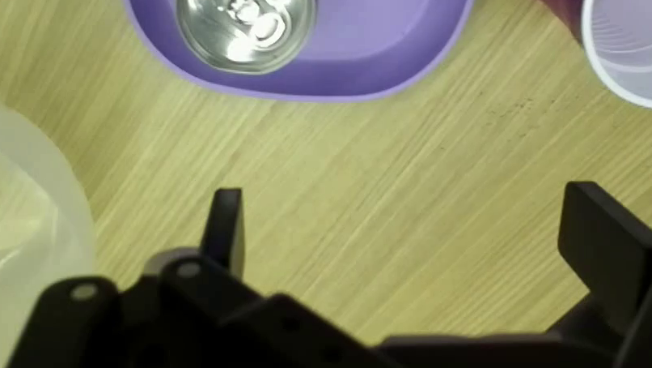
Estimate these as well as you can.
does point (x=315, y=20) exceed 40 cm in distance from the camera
no
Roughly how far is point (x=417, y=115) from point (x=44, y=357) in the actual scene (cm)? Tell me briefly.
Best guess: 30.5 cm.
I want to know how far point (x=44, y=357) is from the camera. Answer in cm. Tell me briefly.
Close to 9.1 cm.
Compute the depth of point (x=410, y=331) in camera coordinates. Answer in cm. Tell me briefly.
The camera is 45.9 cm from point (x=410, y=331).
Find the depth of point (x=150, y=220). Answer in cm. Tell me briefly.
The depth is 39.5 cm.
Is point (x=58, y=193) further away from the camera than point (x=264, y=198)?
no
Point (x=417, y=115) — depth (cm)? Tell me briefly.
37.0 cm, roughly.
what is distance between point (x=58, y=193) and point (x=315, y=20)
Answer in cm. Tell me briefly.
Estimated: 17.0 cm.
